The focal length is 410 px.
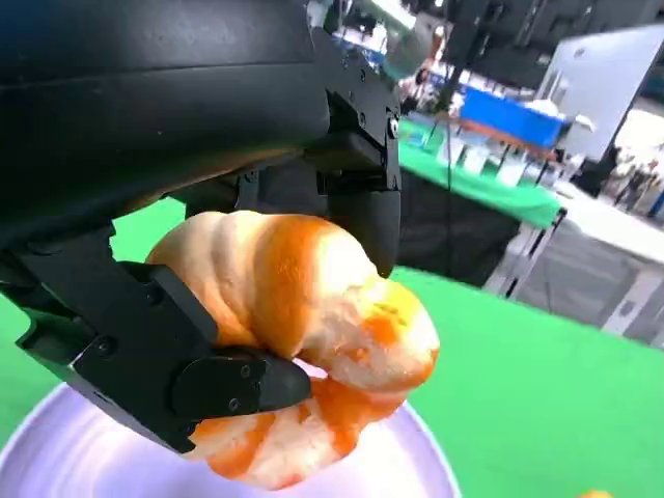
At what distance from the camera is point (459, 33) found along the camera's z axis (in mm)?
2416

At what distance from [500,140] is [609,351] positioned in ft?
2.134

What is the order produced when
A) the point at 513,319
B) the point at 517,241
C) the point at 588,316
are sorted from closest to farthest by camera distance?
the point at 513,319 < the point at 517,241 < the point at 588,316

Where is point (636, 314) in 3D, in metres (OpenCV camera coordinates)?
(0.856, 0.185, 1.157)

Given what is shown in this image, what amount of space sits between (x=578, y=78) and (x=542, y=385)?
4.483 ft

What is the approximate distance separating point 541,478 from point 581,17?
9.070ft

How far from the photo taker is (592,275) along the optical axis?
1123 mm

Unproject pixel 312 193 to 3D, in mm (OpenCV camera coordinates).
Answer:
(-57, -132, 943)

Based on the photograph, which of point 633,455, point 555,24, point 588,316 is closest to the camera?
point 633,455

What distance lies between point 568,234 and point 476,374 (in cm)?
87.2

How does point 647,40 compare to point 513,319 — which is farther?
point 647,40

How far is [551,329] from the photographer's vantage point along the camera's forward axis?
468mm

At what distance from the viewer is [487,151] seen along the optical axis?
3.159ft

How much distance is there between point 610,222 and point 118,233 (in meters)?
1.300

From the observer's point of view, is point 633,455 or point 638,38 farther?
point 638,38

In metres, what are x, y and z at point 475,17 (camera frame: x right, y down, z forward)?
(0.808, -1.373, 2.369)

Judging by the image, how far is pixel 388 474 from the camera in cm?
21.7

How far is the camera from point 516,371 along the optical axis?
0.360 m

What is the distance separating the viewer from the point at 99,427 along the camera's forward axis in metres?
0.190

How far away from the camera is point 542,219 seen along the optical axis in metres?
0.941

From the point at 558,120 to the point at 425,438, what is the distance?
0.950 m

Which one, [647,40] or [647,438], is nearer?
[647,438]

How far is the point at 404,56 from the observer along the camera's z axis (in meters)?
1.594
